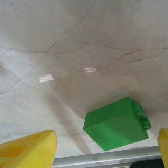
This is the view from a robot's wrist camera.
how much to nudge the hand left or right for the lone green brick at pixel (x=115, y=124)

0.6 centimeters to the right.

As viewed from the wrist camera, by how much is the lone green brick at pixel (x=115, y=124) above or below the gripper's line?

0.6 centimeters up.

